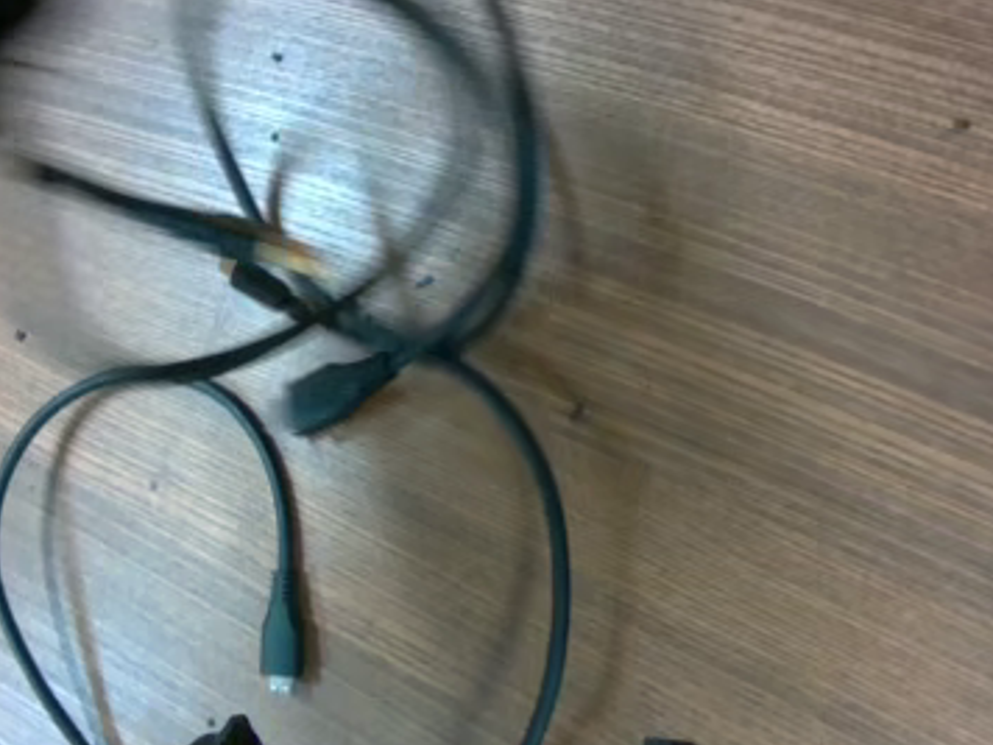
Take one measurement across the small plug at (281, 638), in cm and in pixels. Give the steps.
Actual size ≈ 4.6 cm
Endpoints: (281, 570), (281, 693)
Apparent size = 693 − 570 = 123 px
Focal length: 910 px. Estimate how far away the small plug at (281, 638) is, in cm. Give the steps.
Distance from the camera = focal length × actual size / apparent size = 910 × 4.6 / 123 = 34.0 cm
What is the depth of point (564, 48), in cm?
29.9
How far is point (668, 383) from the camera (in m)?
0.289
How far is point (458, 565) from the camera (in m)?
0.314
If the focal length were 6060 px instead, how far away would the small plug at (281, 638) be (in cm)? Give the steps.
Distance from the camera = focal length × actual size / apparent size = 6060 × 4.6 / 123 = 226.6 cm
